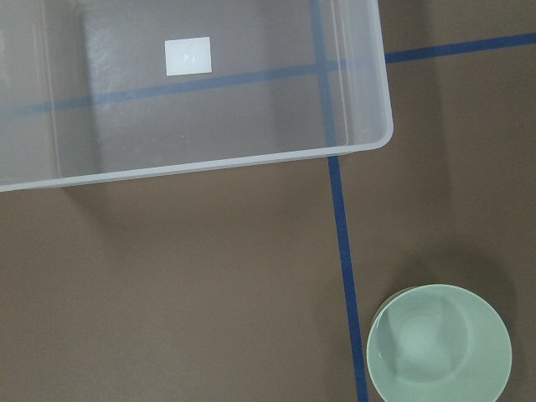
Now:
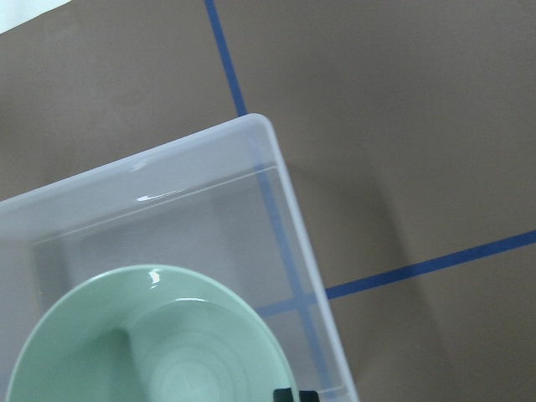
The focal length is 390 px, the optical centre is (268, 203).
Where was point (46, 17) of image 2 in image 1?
out of view
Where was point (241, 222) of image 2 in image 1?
out of view
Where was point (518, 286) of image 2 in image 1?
[517, 77]
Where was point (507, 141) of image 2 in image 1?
out of view
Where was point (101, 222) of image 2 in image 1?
out of view
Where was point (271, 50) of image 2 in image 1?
out of view
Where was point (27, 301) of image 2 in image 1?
[30, 29]
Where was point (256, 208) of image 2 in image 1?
out of view
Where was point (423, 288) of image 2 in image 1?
[436, 68]
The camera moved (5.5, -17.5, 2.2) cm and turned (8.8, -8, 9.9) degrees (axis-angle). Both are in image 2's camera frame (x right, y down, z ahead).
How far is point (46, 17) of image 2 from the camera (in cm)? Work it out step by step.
Match in image 1: out of view, so can't triangulate
Depth by eye ≈ 46.1 cm
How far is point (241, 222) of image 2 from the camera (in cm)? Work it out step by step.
Match in image 1: out of view, so can't triangulate
Depth by eye ≈ 37.9 cm
